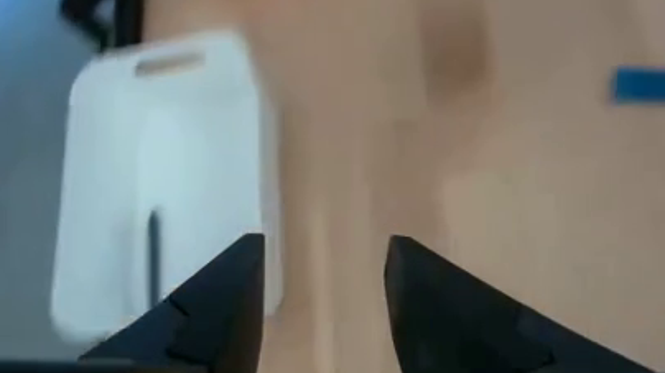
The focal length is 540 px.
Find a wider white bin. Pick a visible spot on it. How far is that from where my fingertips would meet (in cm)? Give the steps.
Where the fingertips would meet: at (329, 262), depth ≈ 11.0 cm
Wider white bin: at (160, 181), depth ≈ 43.5 cm
Forward = object depth − fingertip depth = 43.5 − 11.0 = 32.5 cm
Right of the fingertips ≈ -10.7 cm
Down from the fingertips ≈ -0.9 cm
Distance = √(forward² + right² + down²) = √(32.5² + (-10.7)² + (-0.9)²) = 34.2 cm
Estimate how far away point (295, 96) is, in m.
0.420
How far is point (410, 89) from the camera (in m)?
0.390
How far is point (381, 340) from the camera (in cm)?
35.0
